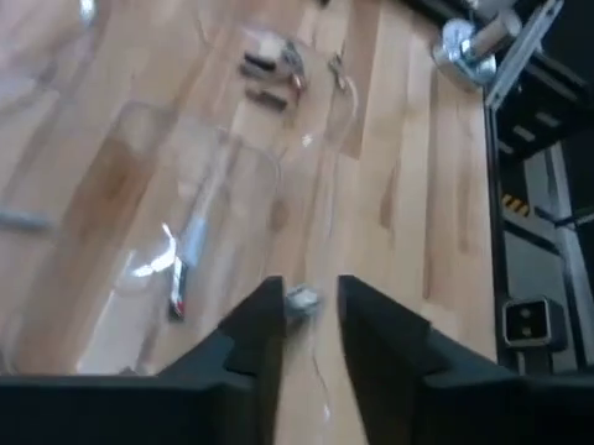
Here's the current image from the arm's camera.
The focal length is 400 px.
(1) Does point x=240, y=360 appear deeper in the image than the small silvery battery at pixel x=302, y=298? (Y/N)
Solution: N
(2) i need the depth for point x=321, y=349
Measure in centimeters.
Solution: 31.4
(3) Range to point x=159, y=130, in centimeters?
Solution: 32.1
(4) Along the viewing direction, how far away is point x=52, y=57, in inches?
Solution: 11.9
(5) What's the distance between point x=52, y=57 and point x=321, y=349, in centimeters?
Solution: 31.0
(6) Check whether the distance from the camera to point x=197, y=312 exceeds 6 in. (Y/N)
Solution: Y
